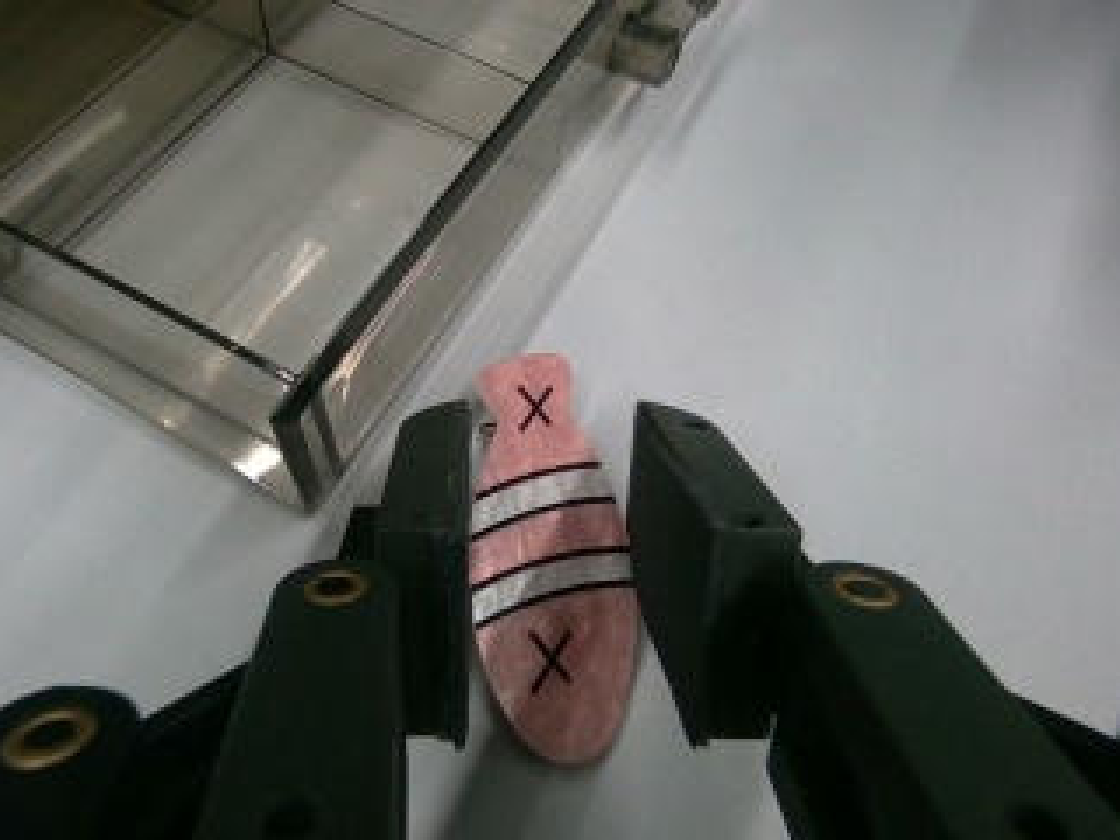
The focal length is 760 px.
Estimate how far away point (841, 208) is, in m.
0.144
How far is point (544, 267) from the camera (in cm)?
13.6
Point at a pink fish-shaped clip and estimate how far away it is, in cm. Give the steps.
Pixel: (554, 617)
Endpoints: (532, 359), (568, 760)
Apparent span = √((568 - 532)² + (760 - 359)²) = 403 px
Real span ≈ 5.1 cm
Distance = focal length · real span / apparent span = 760 · 5.1 / 403 = 9.6 cm
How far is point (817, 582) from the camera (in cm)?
6.4
